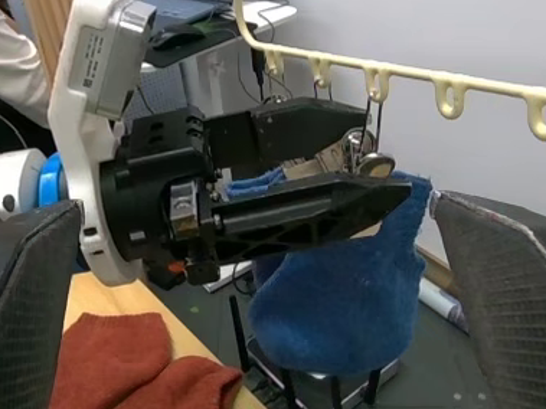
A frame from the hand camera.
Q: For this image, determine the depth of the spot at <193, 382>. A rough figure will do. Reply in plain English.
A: The camera sees the spot at <193, 382> at a depth of 40 centimeters.
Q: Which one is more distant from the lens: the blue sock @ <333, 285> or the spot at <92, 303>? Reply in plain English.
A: Comparing how far the blue sock @ <333, 285> and the spot at <92, 303> are from the camera, the farther is the spot at <92, 303>.
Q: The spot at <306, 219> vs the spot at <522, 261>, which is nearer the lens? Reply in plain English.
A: Measured from the camera, the closer of the spot at <306, 219> and the spot at <522, 261> is the spot at <522, 261>.
